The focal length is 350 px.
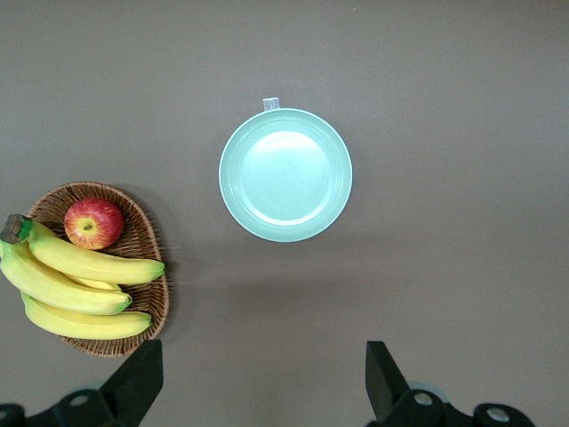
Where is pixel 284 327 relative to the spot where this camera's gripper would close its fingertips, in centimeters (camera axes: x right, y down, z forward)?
(0.6, 11.9, 40.2)

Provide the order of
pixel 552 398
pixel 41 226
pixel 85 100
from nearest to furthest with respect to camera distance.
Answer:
pixel 41 226 → pixel 85 100 → pixel 552 398

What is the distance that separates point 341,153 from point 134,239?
0.346 meters

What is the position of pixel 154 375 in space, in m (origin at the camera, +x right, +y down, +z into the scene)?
(-0.055, 0.066, 0.142)

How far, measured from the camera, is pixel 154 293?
1.788 ft

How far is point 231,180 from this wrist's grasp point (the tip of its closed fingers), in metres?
0.383

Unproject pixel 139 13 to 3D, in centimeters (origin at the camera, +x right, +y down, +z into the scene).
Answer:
(-21.9, -30.1, 50.4)

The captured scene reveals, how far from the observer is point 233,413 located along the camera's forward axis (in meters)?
0.588

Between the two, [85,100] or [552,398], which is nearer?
[85,100]

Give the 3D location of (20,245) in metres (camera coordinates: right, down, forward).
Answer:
(-0.348, 0.036, 0.446)

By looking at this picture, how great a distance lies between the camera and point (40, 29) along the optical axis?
50.8 cm

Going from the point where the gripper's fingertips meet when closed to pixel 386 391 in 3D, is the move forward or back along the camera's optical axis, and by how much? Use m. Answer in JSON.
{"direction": "back", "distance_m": 0.046}

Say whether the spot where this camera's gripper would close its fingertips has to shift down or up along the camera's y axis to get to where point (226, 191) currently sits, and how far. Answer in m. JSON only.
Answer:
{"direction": "up", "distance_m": 0.101}

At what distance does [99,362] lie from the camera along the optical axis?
578 mm

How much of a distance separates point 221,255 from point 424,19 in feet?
1.541

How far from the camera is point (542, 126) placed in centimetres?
52.0

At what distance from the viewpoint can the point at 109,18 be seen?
1.657 ft

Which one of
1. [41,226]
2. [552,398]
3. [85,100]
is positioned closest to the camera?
[41,226]

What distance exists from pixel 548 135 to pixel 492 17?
0.197 m

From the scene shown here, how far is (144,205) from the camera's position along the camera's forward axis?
0.542 meters

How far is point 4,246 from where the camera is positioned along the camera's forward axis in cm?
43.4

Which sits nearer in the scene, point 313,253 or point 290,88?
point 290,88

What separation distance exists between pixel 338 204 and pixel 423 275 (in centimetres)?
18.5

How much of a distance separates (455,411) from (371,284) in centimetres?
46.0

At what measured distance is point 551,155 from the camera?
52.6 centimetres

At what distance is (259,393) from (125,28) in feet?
2.018

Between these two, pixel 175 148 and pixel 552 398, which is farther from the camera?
pixel 552 398
